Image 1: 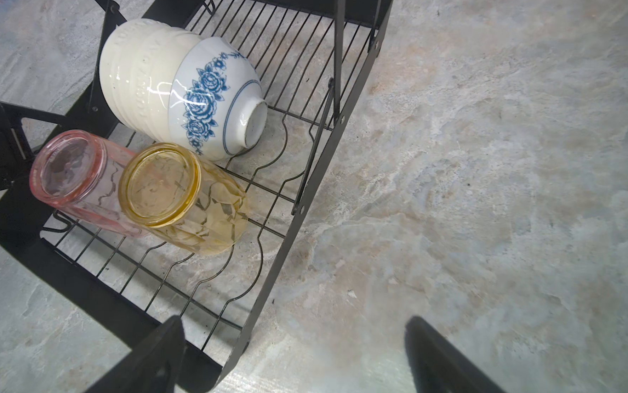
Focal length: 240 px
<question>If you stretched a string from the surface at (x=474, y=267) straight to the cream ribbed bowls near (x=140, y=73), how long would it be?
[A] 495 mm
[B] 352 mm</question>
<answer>[B] 352 mm</answer>
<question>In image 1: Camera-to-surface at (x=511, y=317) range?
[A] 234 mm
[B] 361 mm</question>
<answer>[A] 234 mm</answer>
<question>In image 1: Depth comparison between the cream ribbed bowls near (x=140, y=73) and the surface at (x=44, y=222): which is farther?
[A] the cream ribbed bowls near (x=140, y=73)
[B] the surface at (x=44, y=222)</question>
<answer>[B] the surface at (x=44, y=222)</answer>
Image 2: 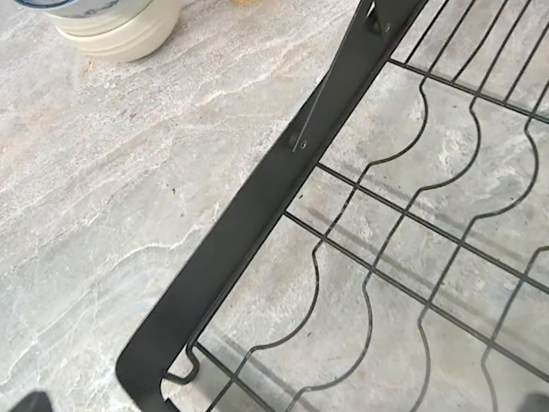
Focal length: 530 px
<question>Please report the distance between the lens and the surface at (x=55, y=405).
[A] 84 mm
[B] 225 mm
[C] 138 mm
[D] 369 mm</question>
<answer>[D] 369 mm</answer>
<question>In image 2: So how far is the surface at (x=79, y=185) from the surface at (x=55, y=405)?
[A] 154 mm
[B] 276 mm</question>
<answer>[A] 154 mm</answer>
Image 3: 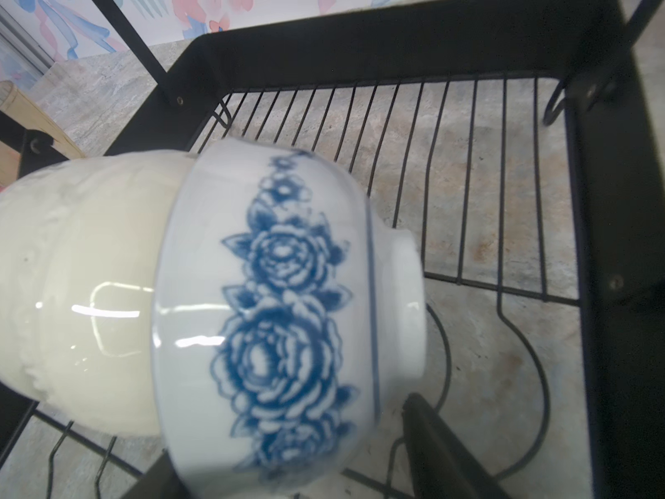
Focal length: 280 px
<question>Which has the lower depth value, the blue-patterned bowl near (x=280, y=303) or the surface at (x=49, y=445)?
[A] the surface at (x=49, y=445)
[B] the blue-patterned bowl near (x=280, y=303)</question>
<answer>[B] the blue-patterned bowl near (x=280, y=303)</answer>
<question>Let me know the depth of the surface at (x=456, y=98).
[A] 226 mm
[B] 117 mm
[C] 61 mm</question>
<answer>[A] 226 mm</answer>
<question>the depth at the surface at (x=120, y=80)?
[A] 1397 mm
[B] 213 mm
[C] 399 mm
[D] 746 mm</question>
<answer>[C] 399 mm</answer>
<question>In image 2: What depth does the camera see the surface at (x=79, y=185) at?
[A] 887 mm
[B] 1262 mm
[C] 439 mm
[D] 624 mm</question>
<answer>[C] 439 mm</answer>
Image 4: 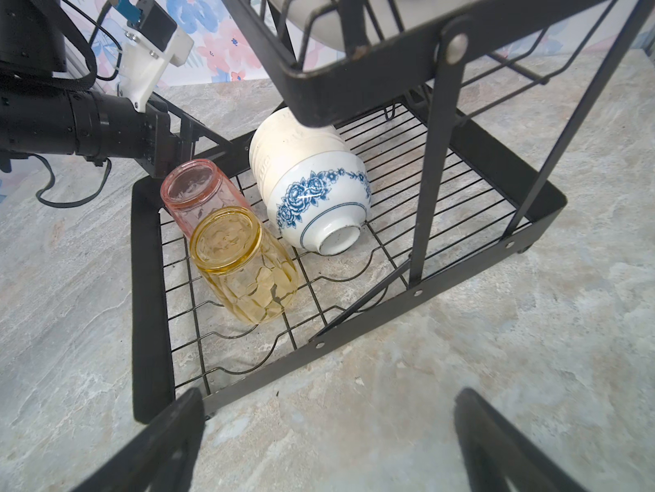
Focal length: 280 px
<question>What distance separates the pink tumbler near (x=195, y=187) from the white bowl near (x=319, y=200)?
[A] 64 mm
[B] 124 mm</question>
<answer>[B] 124 mm</answer>
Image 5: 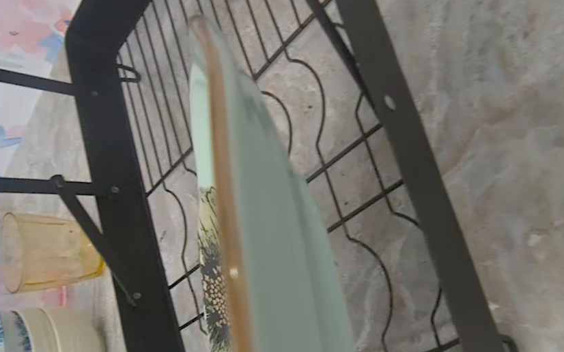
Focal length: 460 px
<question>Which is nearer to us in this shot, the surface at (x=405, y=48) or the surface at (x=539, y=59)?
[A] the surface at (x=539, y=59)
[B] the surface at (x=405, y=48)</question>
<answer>[A] the surface at (x=539, y=59)</answer>
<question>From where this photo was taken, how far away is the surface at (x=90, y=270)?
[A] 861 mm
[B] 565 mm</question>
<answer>[B] 565 mm</answer>
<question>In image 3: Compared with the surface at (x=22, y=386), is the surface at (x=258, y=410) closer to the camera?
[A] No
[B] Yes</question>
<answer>[B] Yes</answer>
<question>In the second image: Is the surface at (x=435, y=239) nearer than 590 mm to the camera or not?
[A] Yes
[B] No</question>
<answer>[A] Yes</answer>
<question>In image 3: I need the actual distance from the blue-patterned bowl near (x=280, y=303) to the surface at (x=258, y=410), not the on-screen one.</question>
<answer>23 mm</answer>
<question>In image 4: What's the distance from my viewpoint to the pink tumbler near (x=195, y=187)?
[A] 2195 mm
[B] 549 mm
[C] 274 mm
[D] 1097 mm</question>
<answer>[C] 274 mm</answer>
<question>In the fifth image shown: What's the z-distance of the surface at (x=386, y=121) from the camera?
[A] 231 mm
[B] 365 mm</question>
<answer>[A] 231 mm</answer>
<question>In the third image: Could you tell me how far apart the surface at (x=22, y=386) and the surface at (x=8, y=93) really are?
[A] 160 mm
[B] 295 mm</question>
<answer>[B] 295 mm</answer>
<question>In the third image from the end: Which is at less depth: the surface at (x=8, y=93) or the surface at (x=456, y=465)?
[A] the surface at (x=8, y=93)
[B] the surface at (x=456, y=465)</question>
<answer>[B] the surface at (x=456, y=465)</answer>
